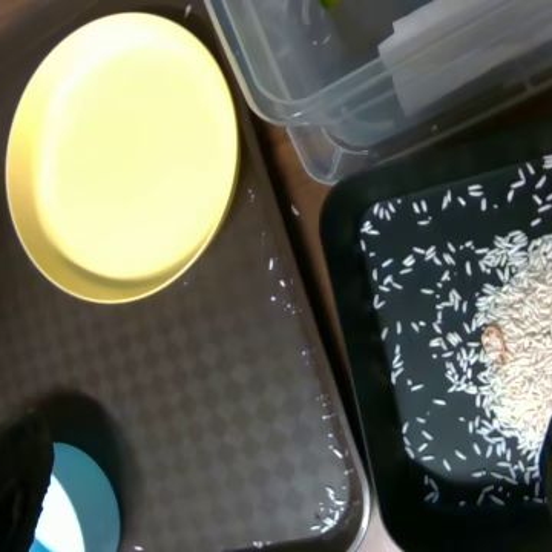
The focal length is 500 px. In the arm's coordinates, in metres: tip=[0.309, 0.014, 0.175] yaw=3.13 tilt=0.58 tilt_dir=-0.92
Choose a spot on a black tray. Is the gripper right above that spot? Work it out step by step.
Black tray: at (442, 526)
Where the gripper would land: (421, 348)
Error right in the picture: about 0.011 m
Error up in the picture: about -0.089 m
Picture right, in the arm's axes = (cos(yaw), sin(yaw)) = (cos(3.13), sin(3.13)) = (-1.000, 0.012)
Picture up, in the arm's axes = (-sin(yaw), cos(yaw)) = (-0.012, -1.000)
Move = error right * picture right + error up * picture up = 0.011 * (-1.000, 0.012) + (-0.089) * (-0.012, -1.000) = (-0.010, 0.089) m
Target = tip + move = (0.309, 0.014) + (-0.010, 0.089) = (0.299, 0.103) m
Length of the move = sqrt((-0.010)^2 + 0.089^2) = 0.090 m
Lined up (within 0.02 m)? 0.090 >= 0.02, so no
